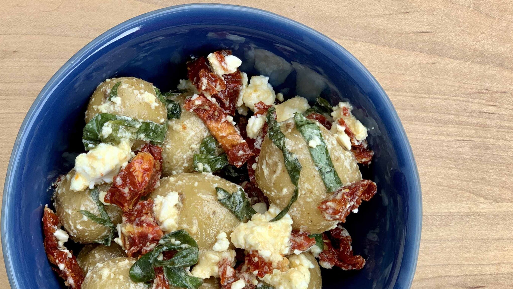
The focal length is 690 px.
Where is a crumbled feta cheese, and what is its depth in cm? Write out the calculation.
Location: (100, 164)
Edge pixels: (70, 186), (130, 145)
Apparent size = sqrt((130 - 70)**2 + (186 - 145)**2) = 73 px
Real size ~ 2.7 cm
Depth = focal length * real size / apparent size = 690 * 2.7 / 73 = 25.5 cm
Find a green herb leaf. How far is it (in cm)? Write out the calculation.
Location: (287, 158)
Edge pixels: (272, 106), (290, 207)
Apparent size = sqrt((290 - 272)**2 + (207 - 106)**2) = 103 px
Real size ~ 3.8 cm
Depth = focal length * real size / apparent size = 690 * 3.8 / 103 = 25.5 cm
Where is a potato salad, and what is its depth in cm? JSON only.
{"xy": [204, 220], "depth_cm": 26.1}
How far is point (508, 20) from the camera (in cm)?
33.2
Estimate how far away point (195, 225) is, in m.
0.261
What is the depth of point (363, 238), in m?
0.286
